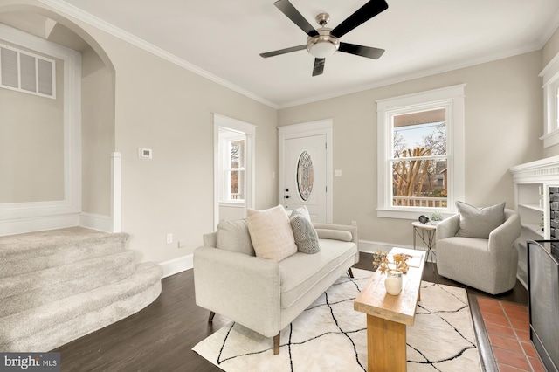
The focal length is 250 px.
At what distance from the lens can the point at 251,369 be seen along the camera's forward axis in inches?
60.3

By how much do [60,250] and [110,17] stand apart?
2335 millimetres

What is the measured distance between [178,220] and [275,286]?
2184 millimetres

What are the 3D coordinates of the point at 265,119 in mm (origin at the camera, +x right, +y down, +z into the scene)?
(-276, -1360, 4988)

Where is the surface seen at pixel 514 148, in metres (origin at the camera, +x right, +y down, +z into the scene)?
(3.01, -0.49, 3.13)

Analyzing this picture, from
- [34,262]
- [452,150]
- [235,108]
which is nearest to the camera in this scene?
[34,262]

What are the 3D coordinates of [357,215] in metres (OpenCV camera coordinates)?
(1.36, 0.51, 4.27)

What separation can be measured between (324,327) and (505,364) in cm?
115

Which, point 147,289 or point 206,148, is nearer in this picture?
point 147,289

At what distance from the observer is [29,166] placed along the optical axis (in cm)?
278

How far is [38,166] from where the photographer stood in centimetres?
284

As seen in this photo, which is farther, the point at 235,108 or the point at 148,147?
the point at 235,108

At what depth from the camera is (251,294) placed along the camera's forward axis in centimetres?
169

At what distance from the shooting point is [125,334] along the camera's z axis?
6.33ft

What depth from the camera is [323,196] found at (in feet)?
15.3

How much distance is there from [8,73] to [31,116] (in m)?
0.45

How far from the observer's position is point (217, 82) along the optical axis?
3885 mm

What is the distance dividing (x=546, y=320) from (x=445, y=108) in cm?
322

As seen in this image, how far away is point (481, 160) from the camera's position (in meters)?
3.32

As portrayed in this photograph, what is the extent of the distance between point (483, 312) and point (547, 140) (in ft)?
7.17

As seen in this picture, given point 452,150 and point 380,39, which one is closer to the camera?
point 380,39

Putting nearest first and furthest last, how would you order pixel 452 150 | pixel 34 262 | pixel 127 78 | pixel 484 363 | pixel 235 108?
pixel 484 363
pixel 34 262
pixel 127 78
pixel 452 150
pixel 235 108

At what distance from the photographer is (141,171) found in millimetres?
2906
